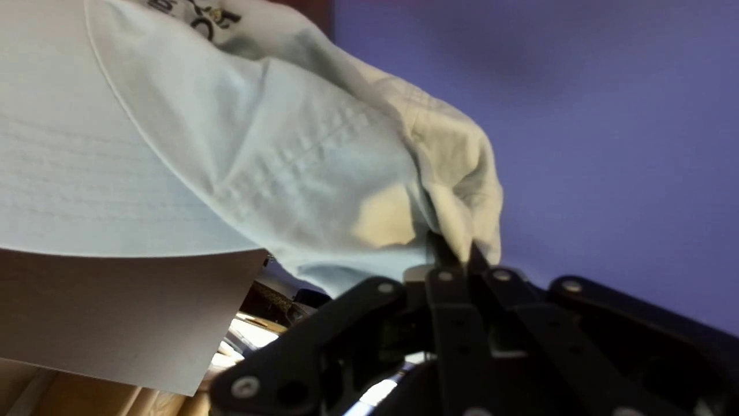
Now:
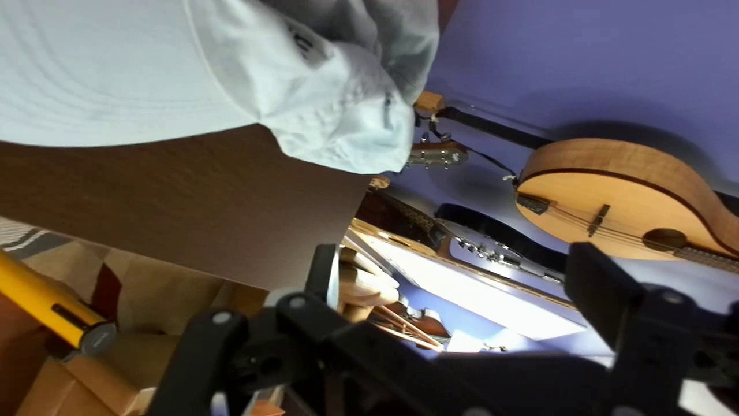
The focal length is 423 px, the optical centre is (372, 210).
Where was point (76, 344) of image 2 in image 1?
out of view
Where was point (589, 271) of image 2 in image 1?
on the gripper
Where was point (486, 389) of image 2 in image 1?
on the gripper
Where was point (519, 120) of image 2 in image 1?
hidden
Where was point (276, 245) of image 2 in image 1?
[174, 351]
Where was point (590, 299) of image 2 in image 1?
on the gripper
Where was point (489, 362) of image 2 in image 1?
on the gripper
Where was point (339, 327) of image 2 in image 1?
on the gripper
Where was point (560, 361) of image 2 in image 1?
on the gripper
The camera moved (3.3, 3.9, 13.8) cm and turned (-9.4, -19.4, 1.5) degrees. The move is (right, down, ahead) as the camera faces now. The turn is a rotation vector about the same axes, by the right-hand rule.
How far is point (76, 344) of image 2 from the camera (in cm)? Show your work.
Match in image 1: out of view, so can't triangulate
Estimated depth ≈ 77.2 cm
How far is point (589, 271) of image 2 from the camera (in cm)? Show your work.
Match in image 1: it moves with the camera, so can't triangulate
Estimated depth ≈ 14.4 cm
